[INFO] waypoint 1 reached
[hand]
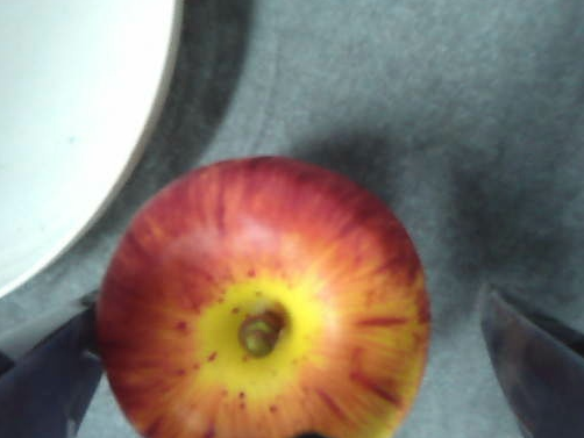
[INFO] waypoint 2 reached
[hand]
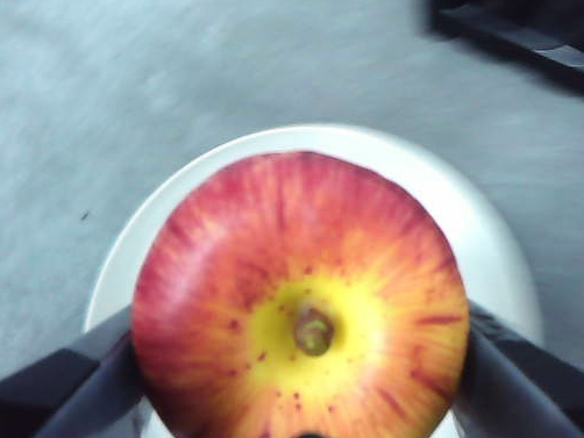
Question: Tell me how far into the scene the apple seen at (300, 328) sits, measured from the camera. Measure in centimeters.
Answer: 10.3 cm from the camera.

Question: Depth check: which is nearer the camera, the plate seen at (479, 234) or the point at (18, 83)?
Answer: The plate seen at (479, 234) is closer to the camera.

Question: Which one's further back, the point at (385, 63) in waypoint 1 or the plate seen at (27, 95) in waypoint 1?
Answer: My answer is the plate seen at (27, 95) in waypoint 1.

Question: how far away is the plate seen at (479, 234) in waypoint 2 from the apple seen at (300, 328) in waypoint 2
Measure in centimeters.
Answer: 16.5 cm

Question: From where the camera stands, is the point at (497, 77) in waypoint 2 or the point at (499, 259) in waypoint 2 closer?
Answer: Looks like the point at (499, 259) in waypoint 2.

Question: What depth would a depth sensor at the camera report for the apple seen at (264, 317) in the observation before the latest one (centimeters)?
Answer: Depth: 10.0 cm.

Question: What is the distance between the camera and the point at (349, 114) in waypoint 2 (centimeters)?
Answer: Estimated at 30.8 cm.

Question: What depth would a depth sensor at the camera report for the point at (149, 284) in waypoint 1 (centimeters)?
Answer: I'd estimate 10.0 cm.

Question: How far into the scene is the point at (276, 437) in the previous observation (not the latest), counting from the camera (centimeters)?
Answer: Somewhere near 9.6 cm.

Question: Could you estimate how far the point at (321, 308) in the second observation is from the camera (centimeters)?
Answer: 10.5 cm, roughly.

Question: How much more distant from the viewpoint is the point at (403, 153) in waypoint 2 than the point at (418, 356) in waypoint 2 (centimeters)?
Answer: The point at (403, 153) in waypoint 2 is farther by 15.9 cm.

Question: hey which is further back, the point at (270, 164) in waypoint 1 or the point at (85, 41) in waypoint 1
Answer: I think the point at (85, 41) in waypoint 1.

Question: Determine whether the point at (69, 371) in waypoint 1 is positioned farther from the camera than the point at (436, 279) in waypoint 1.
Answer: no

